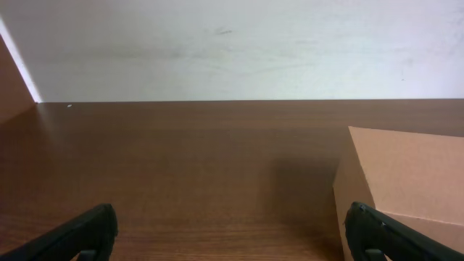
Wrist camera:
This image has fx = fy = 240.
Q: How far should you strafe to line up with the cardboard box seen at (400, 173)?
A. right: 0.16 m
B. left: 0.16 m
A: A
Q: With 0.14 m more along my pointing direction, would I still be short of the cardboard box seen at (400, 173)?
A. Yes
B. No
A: B
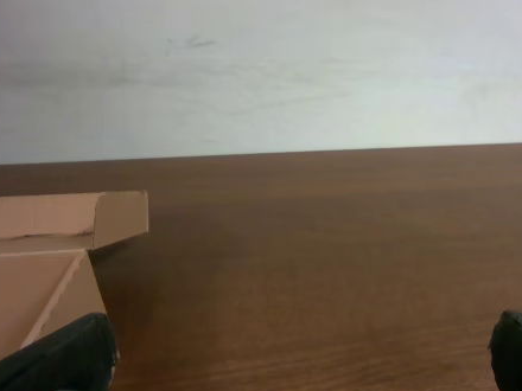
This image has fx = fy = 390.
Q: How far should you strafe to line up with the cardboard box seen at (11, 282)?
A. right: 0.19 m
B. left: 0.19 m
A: B
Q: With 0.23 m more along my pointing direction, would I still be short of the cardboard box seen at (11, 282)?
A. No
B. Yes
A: A
